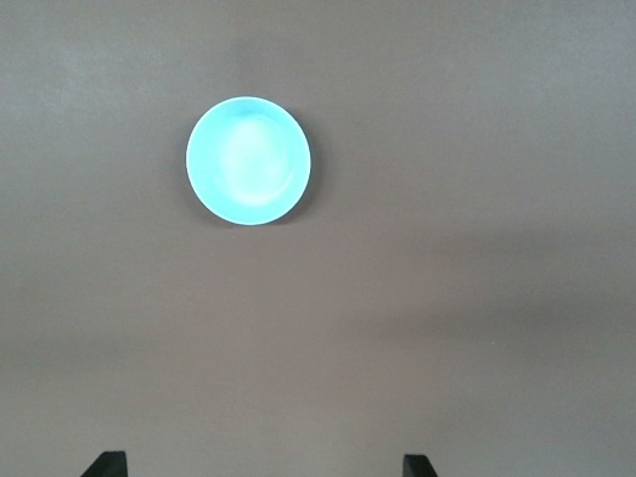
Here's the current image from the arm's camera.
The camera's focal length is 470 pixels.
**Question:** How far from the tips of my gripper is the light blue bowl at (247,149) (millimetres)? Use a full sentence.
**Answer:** The straight-line distance between the gripper tips and the light blue bowl at (247,149) is 394 mm.

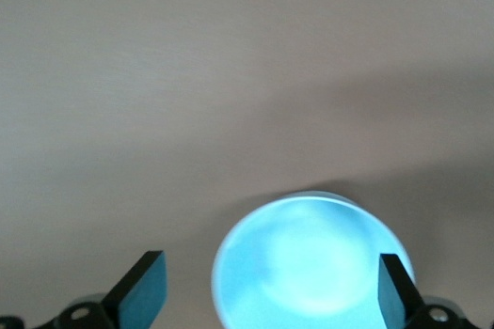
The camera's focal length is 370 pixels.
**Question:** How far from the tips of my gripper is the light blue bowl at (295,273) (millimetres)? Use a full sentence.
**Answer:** The straight-line distance between the gripper tips and the light blue bowl at (295,273) is 109 mm.

